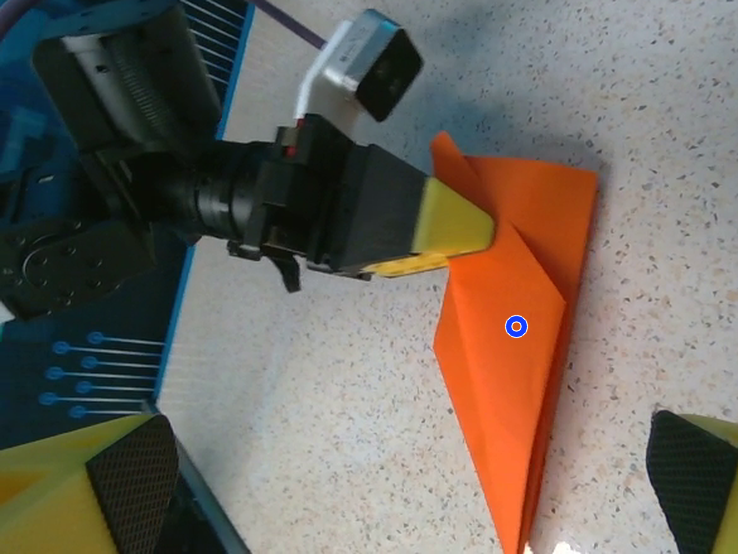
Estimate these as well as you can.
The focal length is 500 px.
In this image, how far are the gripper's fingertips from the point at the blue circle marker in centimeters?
14.0 centimetres
